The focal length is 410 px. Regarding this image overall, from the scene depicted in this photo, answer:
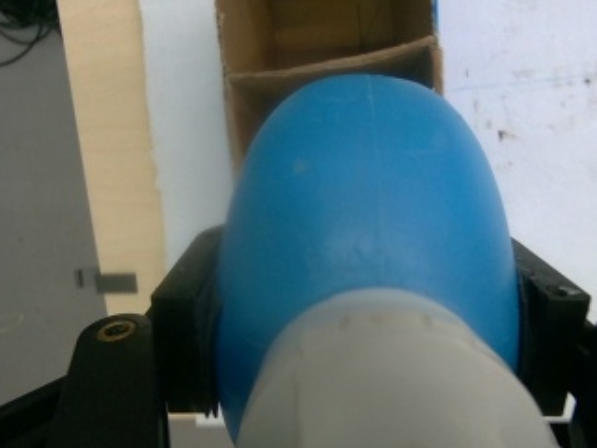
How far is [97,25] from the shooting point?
38.3cm

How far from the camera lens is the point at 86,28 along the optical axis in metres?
0.386

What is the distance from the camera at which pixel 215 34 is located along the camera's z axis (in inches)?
14.27

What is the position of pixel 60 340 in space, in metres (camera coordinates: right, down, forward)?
(-0.683, 0.335, 1.176)

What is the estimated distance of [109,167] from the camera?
401 mm

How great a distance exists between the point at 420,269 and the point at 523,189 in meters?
0.313

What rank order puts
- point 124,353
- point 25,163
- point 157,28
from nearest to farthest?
point 124,353
point 157,28
point 25,163

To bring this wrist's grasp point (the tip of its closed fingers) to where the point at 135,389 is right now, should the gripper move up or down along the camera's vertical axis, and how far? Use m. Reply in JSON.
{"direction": "down", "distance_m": 0.016}

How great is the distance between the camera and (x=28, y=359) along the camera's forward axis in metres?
1.199

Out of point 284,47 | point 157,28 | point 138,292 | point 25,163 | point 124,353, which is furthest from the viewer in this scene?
point 25,163

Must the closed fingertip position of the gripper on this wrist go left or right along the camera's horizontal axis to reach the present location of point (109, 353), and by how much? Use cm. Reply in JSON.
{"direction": "left", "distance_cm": 4.4}

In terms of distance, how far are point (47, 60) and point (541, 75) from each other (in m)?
1.184

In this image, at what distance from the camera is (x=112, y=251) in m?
0.416

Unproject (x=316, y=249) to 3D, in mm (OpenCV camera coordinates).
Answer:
(3, 4, 72)

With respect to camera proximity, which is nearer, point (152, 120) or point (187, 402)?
point (187, 402)

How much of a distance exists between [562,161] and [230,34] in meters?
0.284

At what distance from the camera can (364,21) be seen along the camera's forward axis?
33.2 centimetres

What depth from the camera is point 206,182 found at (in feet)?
1.250

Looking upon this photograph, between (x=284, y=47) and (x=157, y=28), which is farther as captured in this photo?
(x=157, y=28)

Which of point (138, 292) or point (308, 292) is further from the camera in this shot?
point (138, 292)

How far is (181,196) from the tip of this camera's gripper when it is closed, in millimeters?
302

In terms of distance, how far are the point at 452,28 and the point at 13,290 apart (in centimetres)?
131.4

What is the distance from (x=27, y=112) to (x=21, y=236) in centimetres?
33.9

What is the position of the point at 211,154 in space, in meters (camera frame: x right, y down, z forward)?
(-0.080, -0.065, 0.377)

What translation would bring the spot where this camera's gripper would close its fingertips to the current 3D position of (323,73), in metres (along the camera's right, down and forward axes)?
(-0.001, -0.077, 0.073)

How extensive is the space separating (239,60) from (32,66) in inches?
45.29

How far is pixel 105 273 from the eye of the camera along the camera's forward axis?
16.60 inches
